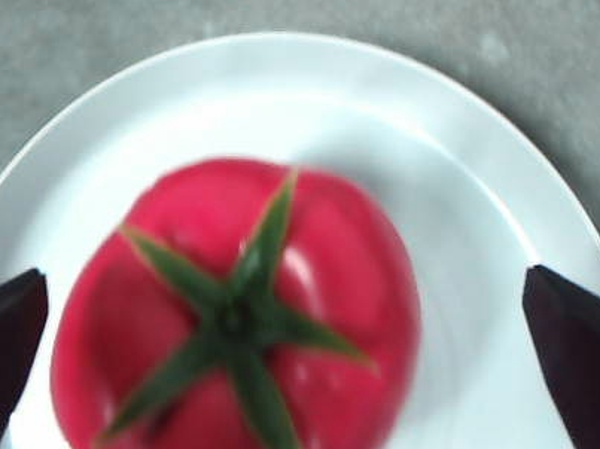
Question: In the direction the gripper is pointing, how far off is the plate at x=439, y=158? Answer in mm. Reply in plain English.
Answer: Depth-wise, along the approach, the plate at x=439, y=158 lies in front of the fingers by 67 mm.

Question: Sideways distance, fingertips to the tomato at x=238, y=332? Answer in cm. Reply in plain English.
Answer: The lateral move that lines the hand up with the tomato at x=238, y=332 is 1.0 cm left.

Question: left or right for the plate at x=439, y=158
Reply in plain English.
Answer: The lateral correction needed for the plate at x=439, y=158 is to the right.

